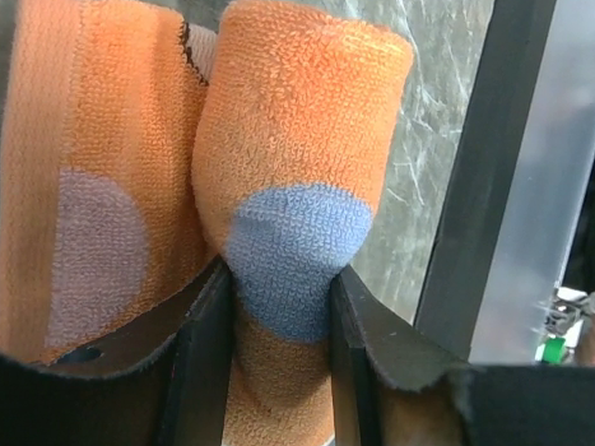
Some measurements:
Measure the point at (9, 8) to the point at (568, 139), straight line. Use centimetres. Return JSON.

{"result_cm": 58.9}

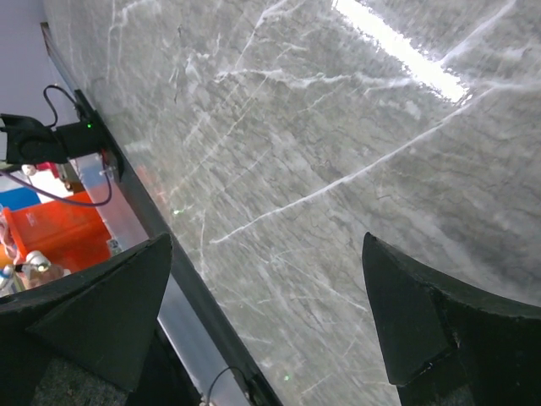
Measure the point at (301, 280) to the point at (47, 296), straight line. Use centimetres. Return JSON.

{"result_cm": 20.6}

